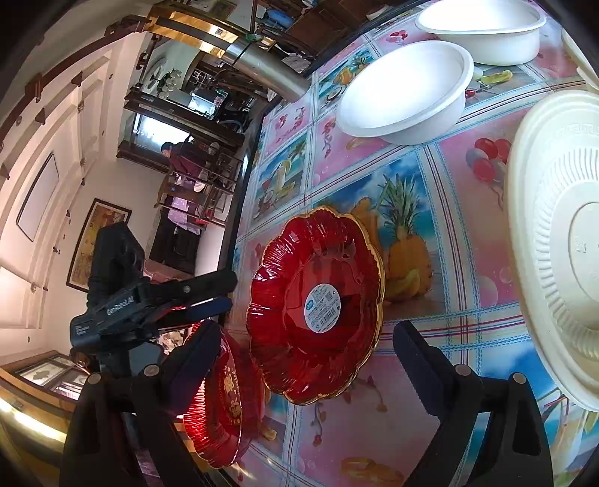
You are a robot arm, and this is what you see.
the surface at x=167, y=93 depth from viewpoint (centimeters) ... 369.0
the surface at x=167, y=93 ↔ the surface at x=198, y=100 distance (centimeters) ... 96.4
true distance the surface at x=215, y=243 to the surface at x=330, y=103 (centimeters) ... 306.7
